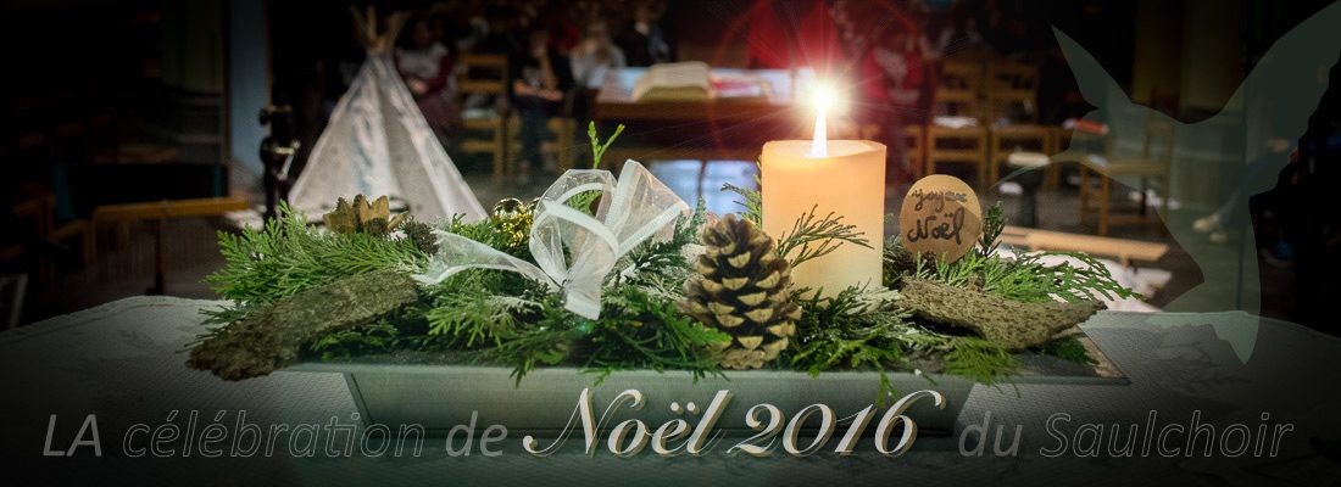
- What is the longest measurement of the christmas centerpiece arrangement? Use cm. Reply in plain English.
- Around 53.3 cm long.
- Determine whether the pine cone at pixel [741, 292] is narrower than 14 cm.
- Yes.
- Let's figure out how wide the lit white pillar candle is. Use cm. Reply in plain English.
- I'd say 7.4 cm.
- Give me the direct distance from the ribbon loop at pixel [574, 234] to the christmas centerpiece arrangement at pixel [645, 289]. Use cm. Reply in plain English.
- About 5.5 cm, straight-line.
- How far is the ribbon loop from me, looking through this camera? Use cm. Reply in plain English.
- The ribbon loop sits about 115.4 cm away.
